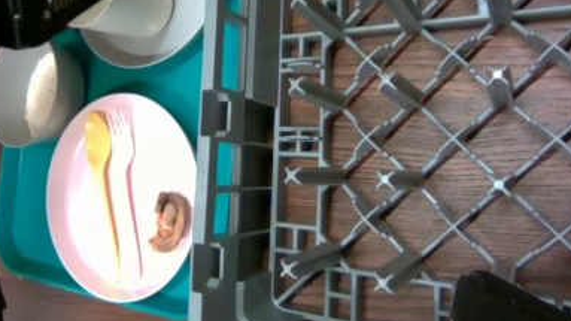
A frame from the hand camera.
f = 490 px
Q1. Answer right or left: which side of the round pale pinkish-white plate located at (x=163, y=164) is the gripper on in the image?
A1. Right

Q2. Work out the camera-relative left/right, up/down and forward/back move that takes the teal tray located at (x=166, y=81) to the spot where the small white cup located at (x=133, y=12) is.
A2. Left by 0.9 inches, up by 2.1 inches, back by 1.8 inches

Q3. To drag the round pale pinkish-white plate located at (x=163, y=164) across to the small white cup, does it go up or down in the image?
A3. Up

